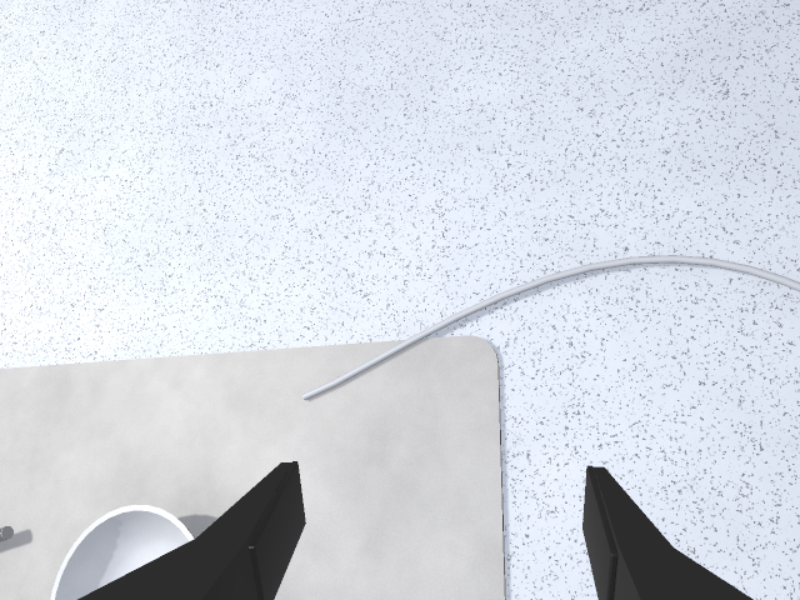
tool-frame planar gripper move to point (381,554) (cm)	left: 4.0, down: 13.2
end effector to point (114,278) axial (cm)	25.5
point (114,278) left-right offset relative to the gripper (cm)	left: 24.3
point (381,554) depth along approach from fingertips (cm)	11.9
